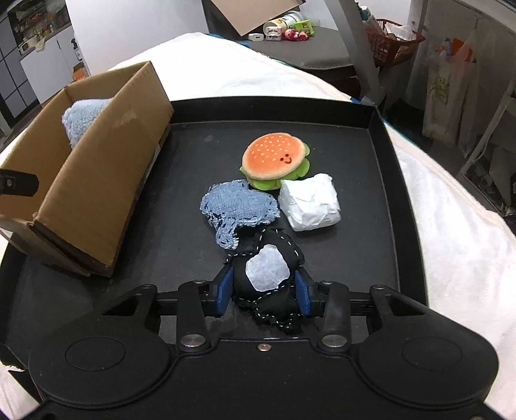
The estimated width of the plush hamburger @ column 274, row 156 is 6.1 centimetres.
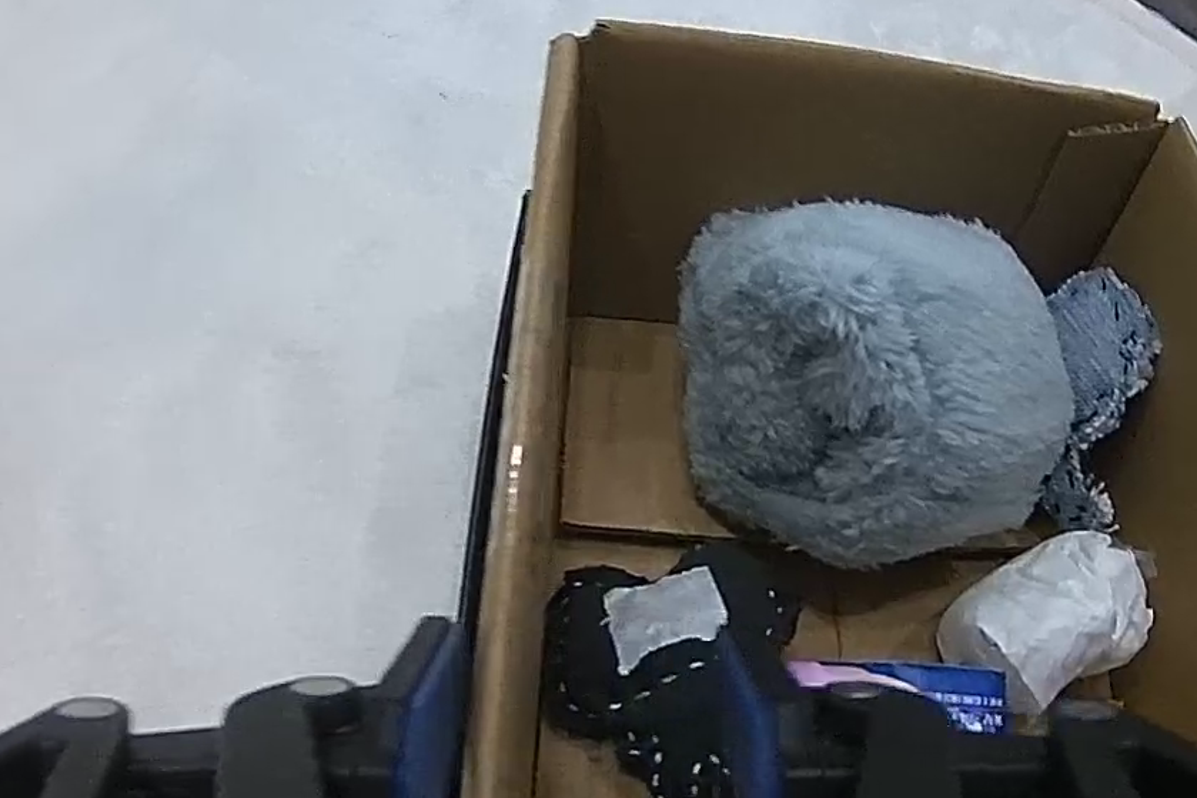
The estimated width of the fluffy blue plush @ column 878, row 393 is 8.6 centimetres.
